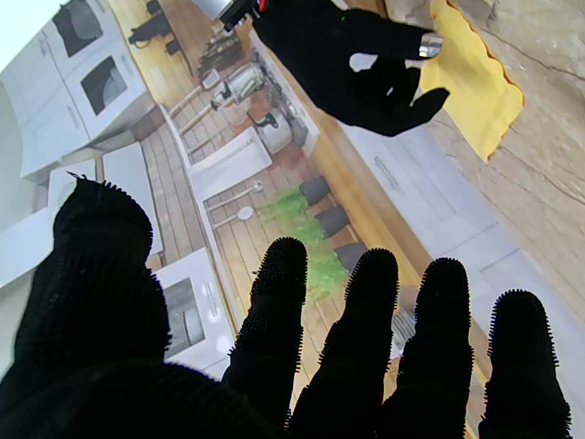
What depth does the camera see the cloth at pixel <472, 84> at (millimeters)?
About 365 millimetres.
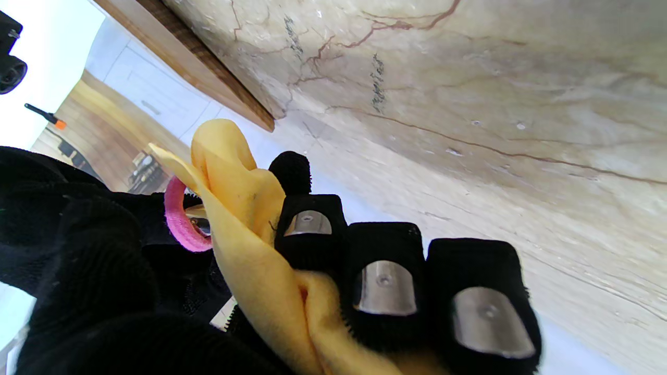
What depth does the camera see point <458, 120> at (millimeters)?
About 117 millimetres.
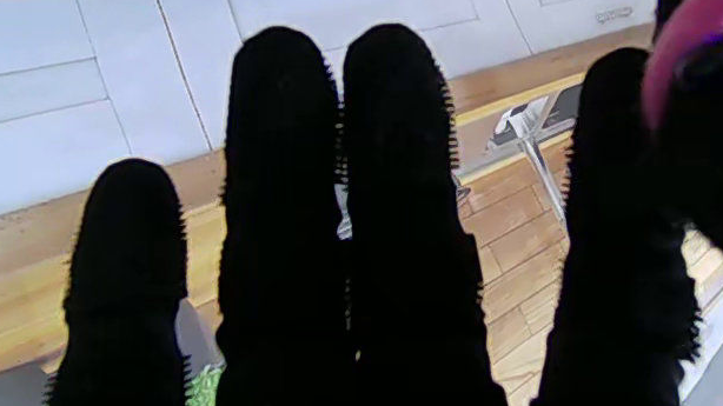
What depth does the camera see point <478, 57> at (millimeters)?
About 589 millimetres.
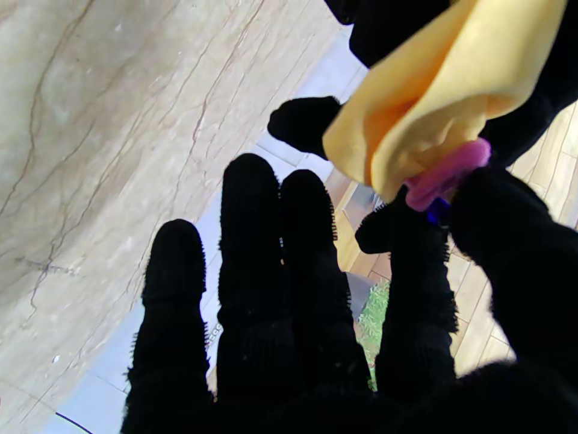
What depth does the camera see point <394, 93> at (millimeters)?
About 68 millimetres.
